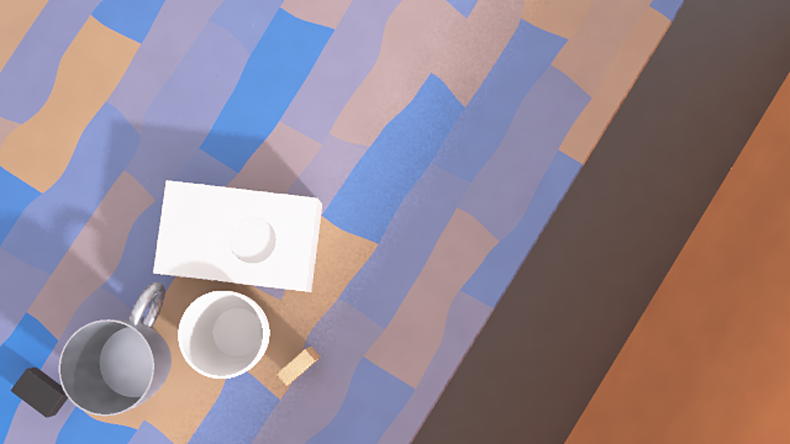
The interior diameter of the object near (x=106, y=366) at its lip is 7.6 cm.
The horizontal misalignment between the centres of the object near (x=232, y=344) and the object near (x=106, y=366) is 9.7 cm.
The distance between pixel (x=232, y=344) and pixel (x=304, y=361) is 9.3 cm.
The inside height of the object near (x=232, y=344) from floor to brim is 7.5 cm.
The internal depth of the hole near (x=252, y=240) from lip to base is 0.6 cm.
